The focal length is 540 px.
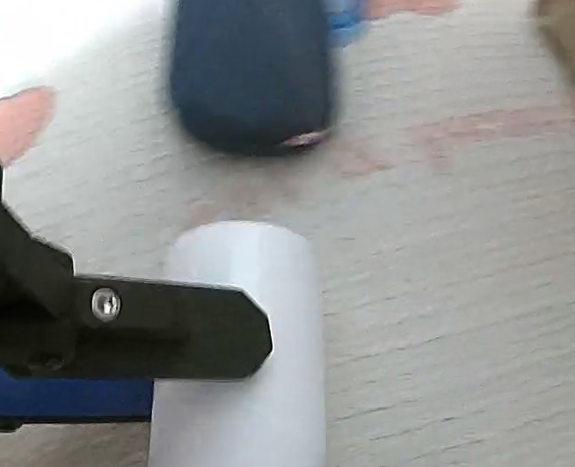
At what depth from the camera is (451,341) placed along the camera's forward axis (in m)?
0.120

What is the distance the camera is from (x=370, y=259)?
134 mm

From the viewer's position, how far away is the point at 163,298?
0.084 meters

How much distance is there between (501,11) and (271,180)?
11.9 centimetres

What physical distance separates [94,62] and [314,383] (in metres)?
0.155

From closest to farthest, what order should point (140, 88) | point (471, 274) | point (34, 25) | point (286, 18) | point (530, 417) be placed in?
point (530, 417) → point (471, 274) → point (286, 18) → point (140, 88) → point (34, 25)

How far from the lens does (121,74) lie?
0.187 metres

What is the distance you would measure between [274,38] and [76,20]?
11.8 centimetres

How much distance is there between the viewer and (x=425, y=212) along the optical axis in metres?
0.140

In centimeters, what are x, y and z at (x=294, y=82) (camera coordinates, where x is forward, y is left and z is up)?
(14.8, -0.2, 4.3)

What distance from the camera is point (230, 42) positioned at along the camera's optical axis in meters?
0.150

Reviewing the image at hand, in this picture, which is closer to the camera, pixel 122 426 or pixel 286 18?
pixel 122 426

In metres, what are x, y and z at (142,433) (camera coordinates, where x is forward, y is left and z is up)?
(0.129, 0.037, -0.051)

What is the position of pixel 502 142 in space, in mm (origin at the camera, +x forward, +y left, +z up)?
(150, -63, 29)

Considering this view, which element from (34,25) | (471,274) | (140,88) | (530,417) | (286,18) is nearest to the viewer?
(530,417)

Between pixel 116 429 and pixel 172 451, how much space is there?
42 mm

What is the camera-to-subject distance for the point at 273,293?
0.111 meters

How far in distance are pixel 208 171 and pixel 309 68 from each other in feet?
0.138

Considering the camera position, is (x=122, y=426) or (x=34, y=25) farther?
(x=34, y=25)

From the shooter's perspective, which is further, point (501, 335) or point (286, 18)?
point (286, 18)

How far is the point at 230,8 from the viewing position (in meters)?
0.154

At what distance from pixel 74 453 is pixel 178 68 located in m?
0.113

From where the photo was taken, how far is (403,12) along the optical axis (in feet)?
0.623
